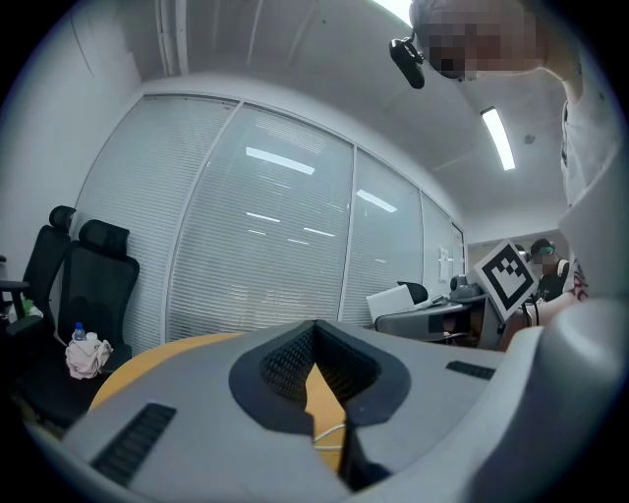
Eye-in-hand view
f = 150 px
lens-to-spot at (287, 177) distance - 94.5 cm
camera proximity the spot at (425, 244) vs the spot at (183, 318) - The spot at (183, 318)
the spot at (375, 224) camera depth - 118.9 cm
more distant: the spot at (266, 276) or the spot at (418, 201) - The spot at (418, 201)
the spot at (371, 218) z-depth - 117.9 cm
